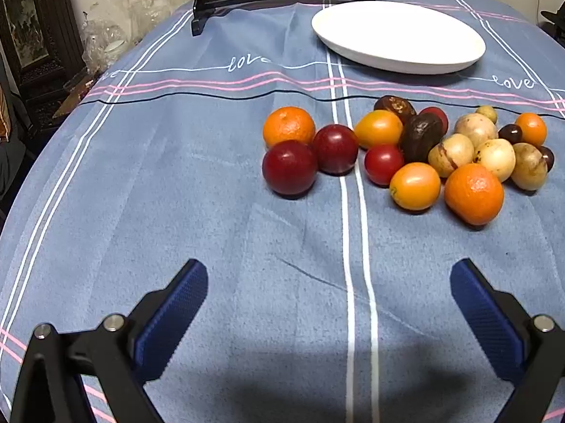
### When adding a border on one side to centre the white oval plate at [404, 38], which side is left without a border, right or left?
1: right 2: left
2: left

### If the orange fruit at [474, 192] is tapped gently on its left side as the camera sees it, so it shifts a bit, are the small round glossy red fruit at [289, 166] and the orange fruit at [474, 192] closer together or further apart afterwards?
1: closer together 2: further apart
2: further apart

### In a horizontally mirrored copy of this shot, the orange fruit at [474, 192] sits on which side of the small round glossy red fruit at [289, 166], right or left?
1: right 2: left
2: left

### Swinging the camera right or left: which one points it more away from the white oval plate at [404, 38]?
1: left 2: right
1: left

